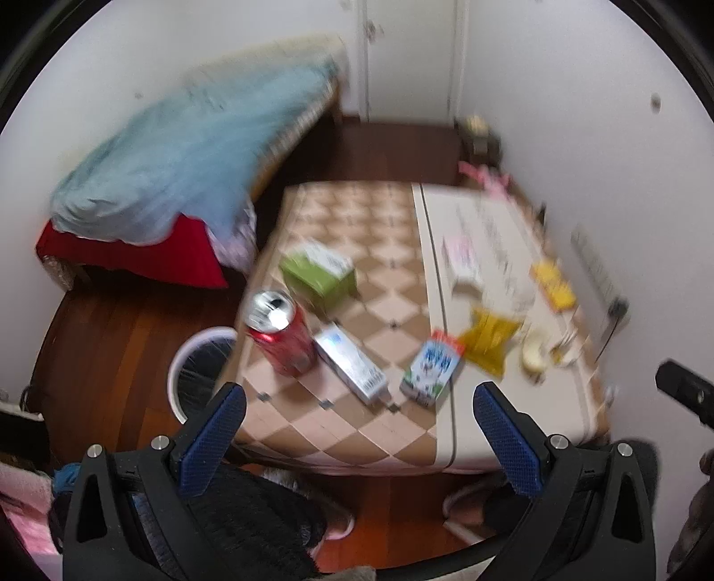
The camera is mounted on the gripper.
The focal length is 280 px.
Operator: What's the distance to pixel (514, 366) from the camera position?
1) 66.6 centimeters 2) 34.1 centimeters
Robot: 2
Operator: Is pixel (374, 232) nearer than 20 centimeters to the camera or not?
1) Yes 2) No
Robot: 2
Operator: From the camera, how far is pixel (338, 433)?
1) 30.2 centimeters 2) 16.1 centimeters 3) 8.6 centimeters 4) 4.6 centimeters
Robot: 1
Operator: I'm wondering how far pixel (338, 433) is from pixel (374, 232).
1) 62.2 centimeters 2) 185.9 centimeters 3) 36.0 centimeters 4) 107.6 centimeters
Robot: 3
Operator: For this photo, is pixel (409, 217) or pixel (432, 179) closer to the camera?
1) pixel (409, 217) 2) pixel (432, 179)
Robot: 1
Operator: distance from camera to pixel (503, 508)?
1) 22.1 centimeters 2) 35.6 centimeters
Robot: 2
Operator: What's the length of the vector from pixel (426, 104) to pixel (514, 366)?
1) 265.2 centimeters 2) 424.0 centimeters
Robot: 1
